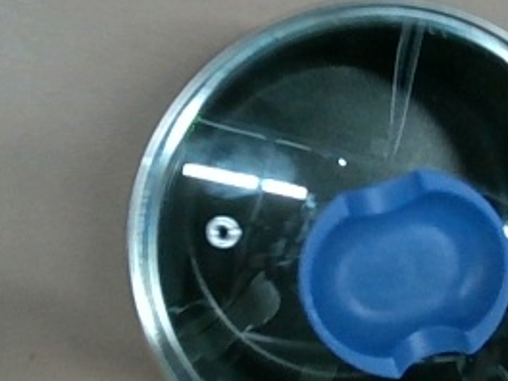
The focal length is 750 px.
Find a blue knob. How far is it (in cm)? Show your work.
Pixel: (403, 272)
Opposite edges: (378, 184), (434, 356)
Size in the image = √((434 − 378)² + (356 − 184)²) = 181 px
Real size ≈ 5.1 cm
Depth = focal length × real size ÷ size in the image = 750 × 5.1 ÷ 181 = 21.1 cm
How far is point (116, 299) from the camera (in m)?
0.336
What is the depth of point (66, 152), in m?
0.328
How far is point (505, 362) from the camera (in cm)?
27.3
